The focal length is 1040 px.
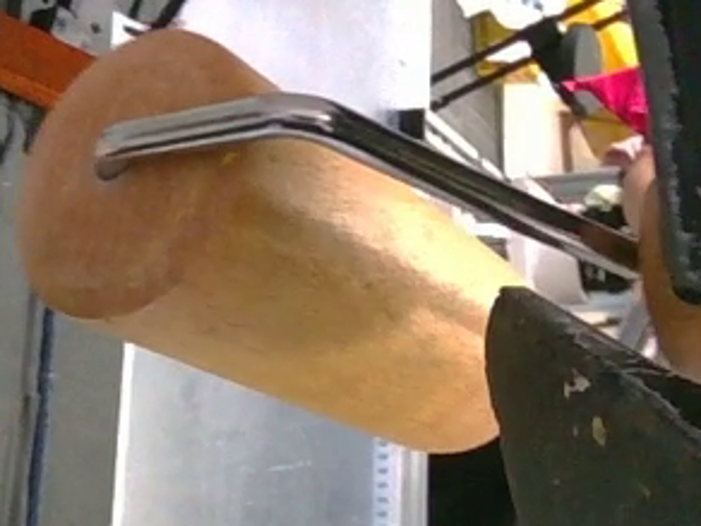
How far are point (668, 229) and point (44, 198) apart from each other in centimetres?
7.6

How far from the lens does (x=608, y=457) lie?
0.108m

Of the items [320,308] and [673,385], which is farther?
[320,308]

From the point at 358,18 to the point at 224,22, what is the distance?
0.761ft

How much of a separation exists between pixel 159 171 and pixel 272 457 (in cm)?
56.8

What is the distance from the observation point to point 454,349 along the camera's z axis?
152 millimetres

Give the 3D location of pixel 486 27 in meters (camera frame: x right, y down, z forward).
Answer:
(0.510, -0.912, 4.037)

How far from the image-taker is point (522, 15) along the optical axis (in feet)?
12.864

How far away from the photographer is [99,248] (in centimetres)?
12.4

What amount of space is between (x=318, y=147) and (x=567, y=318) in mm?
36

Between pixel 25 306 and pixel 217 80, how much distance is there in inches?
14.26

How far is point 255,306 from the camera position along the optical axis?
127 millimetres

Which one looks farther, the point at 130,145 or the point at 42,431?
the point at 42,431

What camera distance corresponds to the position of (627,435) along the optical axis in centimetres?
10.3

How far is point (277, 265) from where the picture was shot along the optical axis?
0.125 metres

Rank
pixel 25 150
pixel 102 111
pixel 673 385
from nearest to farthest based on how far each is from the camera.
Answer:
1. pixel 673 385
2. pixel 102 111
3. pixel 25 150

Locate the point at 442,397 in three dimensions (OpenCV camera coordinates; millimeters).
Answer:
(13, 19, 157)

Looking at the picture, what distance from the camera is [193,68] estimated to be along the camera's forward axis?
0.128 meters

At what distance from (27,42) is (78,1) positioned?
0.438 feet

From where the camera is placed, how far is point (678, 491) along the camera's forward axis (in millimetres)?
93

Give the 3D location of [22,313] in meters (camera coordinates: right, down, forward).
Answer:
(-0.150, 0.023, 0.460)

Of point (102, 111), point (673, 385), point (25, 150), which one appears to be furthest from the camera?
point (25, 150)
